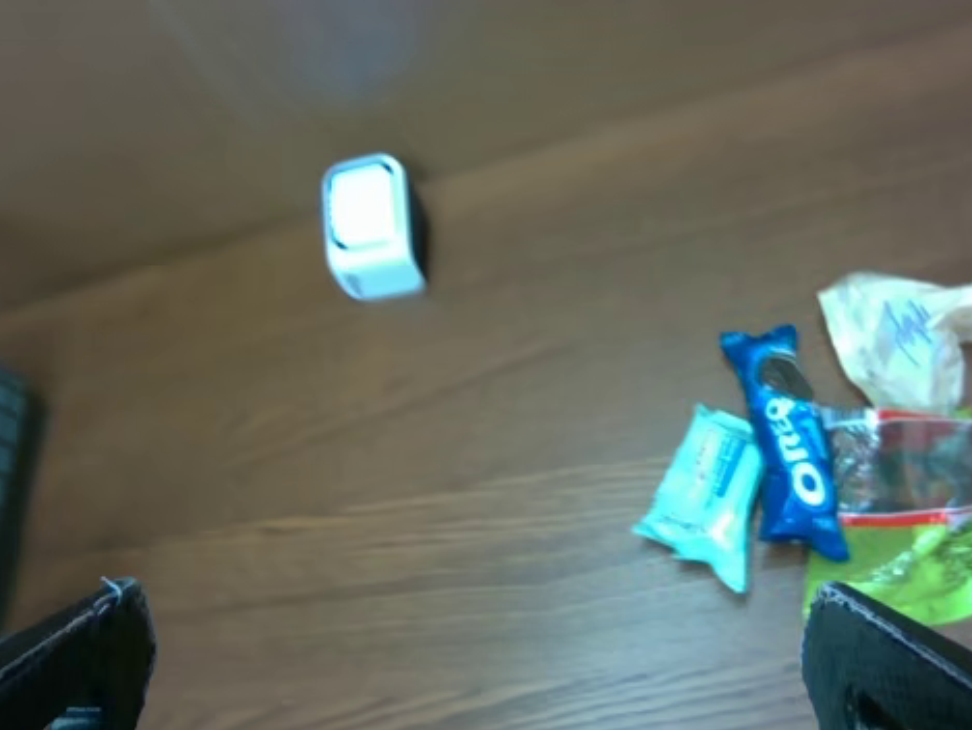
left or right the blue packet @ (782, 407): Right.
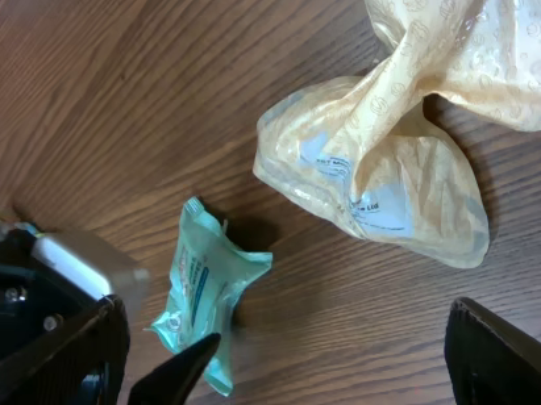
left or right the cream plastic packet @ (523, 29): Right.
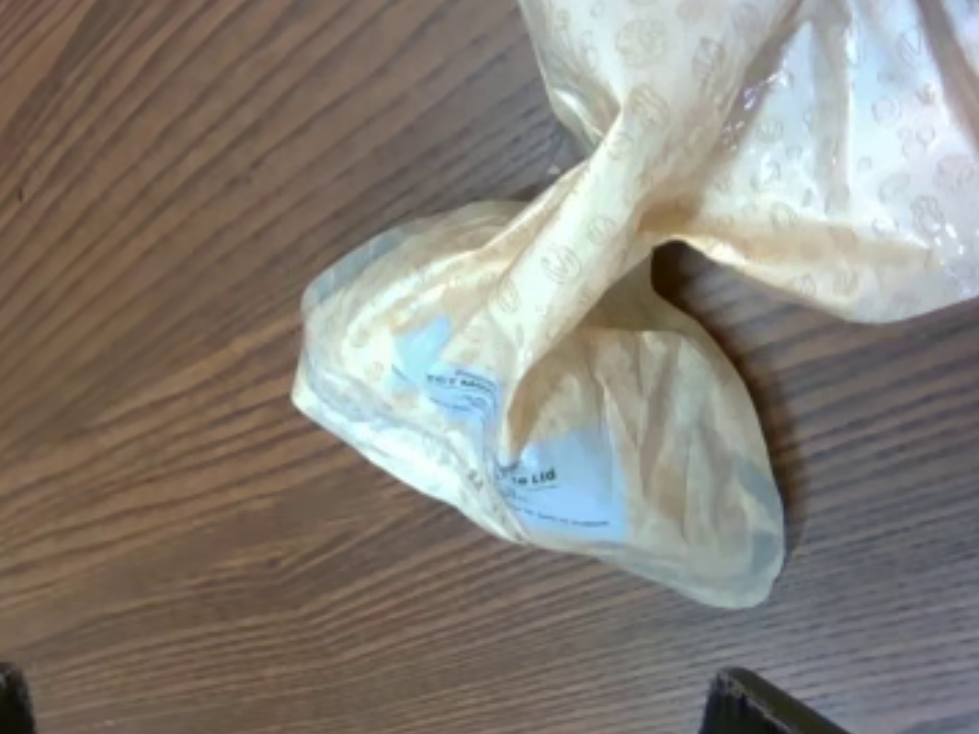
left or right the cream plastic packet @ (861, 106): Right.
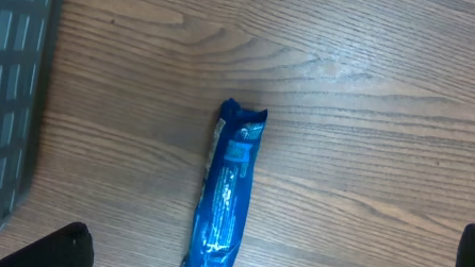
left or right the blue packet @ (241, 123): Left.
